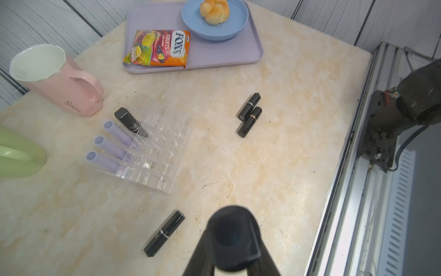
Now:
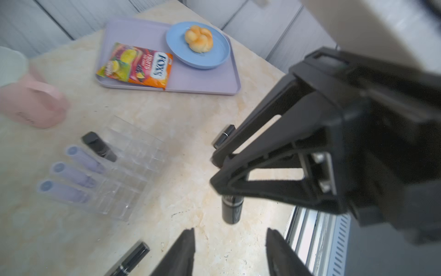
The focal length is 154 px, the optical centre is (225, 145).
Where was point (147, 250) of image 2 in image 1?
[183, 217]
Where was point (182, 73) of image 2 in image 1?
[200, 49]
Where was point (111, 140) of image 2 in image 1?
[141, 119]
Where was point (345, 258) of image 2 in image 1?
[405, 232]
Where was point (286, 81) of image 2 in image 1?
moved
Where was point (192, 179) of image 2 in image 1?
[219, 152]
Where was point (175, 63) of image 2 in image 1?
[193, 40]
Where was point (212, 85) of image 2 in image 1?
[232, 56]
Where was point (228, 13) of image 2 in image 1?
out of view
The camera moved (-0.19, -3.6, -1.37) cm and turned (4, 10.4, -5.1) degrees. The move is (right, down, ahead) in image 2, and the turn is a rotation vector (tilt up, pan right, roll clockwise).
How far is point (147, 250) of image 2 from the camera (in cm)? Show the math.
Same point in image 1: (183, 217)
Lens distortion: small, but non-square pixels can throw off triangulation
Depth by eye ~ 25.9 cm
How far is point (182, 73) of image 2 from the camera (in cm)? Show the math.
Same point in image 1: (200, 49)
Lens distortion: small, but non-square pixels can throw off triangulation
Depth by eye ~ 43.9 cm
